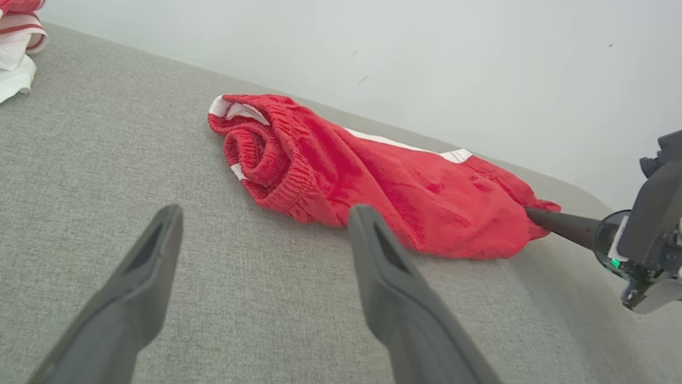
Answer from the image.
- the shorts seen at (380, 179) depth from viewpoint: 29.4 cm
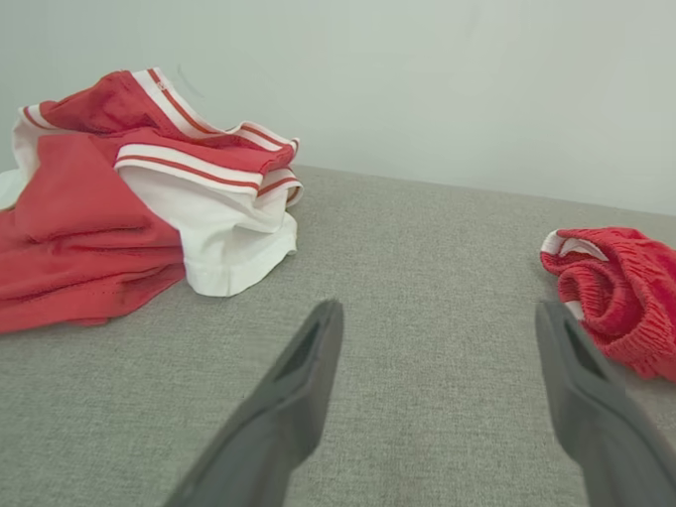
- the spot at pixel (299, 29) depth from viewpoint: 55.4 cm
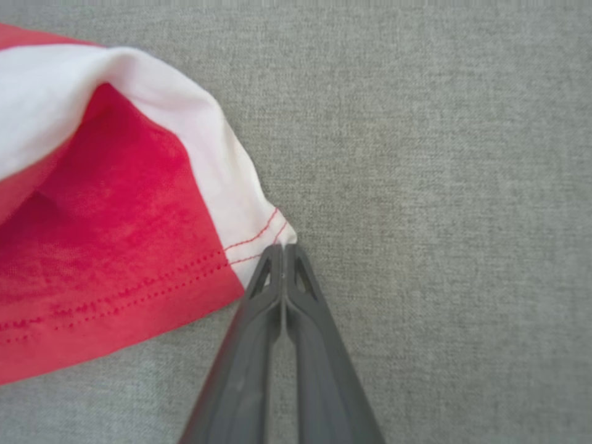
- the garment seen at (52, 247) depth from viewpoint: 9.9 cm
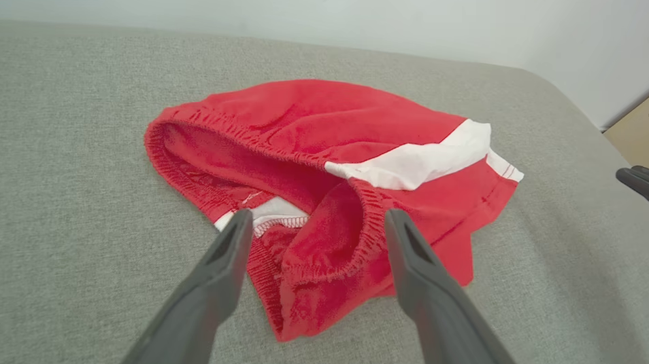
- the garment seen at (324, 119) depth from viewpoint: 21.9 cm
